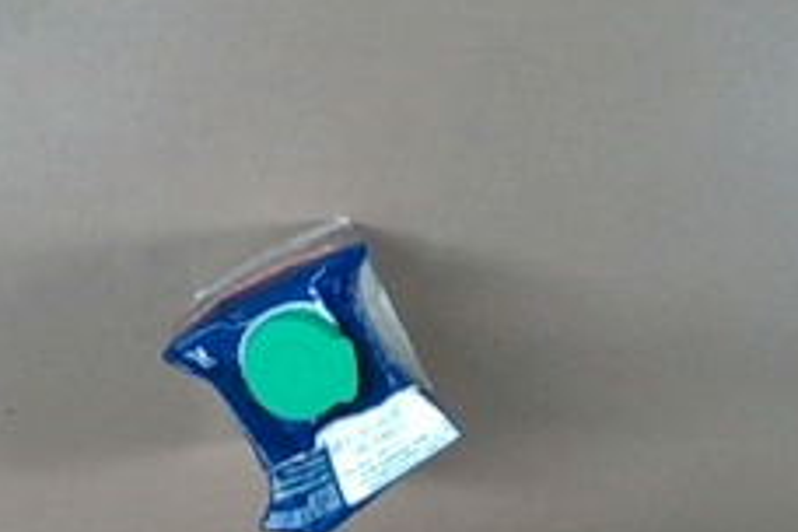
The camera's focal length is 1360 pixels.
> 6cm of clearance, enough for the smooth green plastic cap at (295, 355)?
Yes
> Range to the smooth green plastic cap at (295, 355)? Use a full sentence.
The smooth green plastic cap at (295, 355) appears at a camera distance of 39.5cm.
